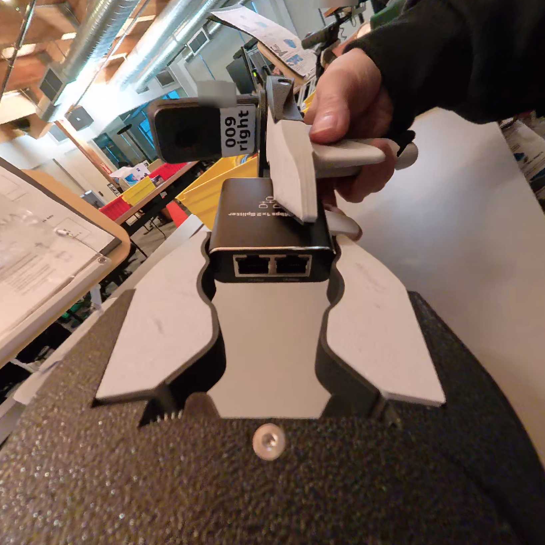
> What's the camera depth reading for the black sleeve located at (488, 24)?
17.3 centimeters.
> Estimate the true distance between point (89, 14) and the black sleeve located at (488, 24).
523.8 centimeters.
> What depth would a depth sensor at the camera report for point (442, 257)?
21.6 centimeters.
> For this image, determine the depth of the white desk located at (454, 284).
19.3 centimeters.
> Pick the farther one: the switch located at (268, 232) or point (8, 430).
Point (8, 430).
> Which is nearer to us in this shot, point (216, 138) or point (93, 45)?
Point (216, 138).
